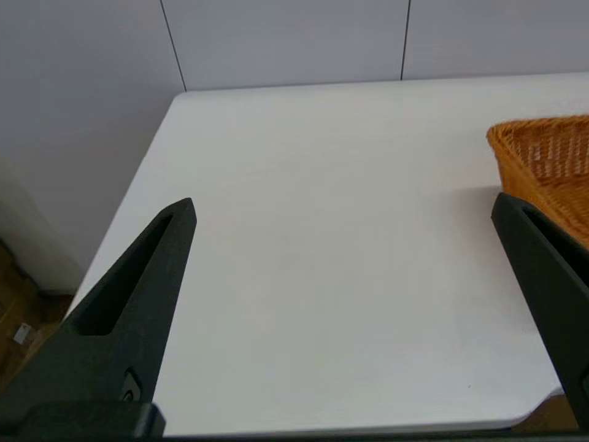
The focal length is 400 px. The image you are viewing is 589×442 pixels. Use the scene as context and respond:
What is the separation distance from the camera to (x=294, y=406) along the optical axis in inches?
12.00

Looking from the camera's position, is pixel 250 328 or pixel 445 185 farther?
pixel 445 185

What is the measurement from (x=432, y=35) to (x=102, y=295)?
68.5cm

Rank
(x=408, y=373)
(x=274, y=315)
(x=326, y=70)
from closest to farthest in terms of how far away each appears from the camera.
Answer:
1. (x=408, y=373)
2. (x=274, y=315)
3. (x=326, y=70)

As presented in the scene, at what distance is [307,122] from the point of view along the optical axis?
0.595m

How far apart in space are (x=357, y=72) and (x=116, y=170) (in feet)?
1.618

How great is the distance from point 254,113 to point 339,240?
0.292 m

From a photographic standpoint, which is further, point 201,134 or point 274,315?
point 201,134

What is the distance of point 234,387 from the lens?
319mm

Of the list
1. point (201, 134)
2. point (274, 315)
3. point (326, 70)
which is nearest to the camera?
point (274, 315)

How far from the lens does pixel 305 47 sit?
64.1 centimetres

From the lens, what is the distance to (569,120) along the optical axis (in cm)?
41.9

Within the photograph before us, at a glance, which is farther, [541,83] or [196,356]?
[541,83]

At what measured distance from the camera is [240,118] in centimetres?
61.3

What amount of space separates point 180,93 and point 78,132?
0.685ft

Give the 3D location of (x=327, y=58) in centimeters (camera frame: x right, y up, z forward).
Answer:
(5.6, 27.0, 65.5)

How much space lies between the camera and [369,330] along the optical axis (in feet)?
1.139

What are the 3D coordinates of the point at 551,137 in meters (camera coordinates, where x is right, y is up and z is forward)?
(0.290, 0.095, 0.428)

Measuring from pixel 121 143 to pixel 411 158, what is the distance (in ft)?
1.748

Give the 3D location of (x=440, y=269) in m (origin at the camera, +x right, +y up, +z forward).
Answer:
(0.148, -0.049, 0.389)

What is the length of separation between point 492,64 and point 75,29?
674 millimetres

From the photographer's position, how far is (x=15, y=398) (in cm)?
6.4

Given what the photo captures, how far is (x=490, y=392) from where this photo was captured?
11.83 inches
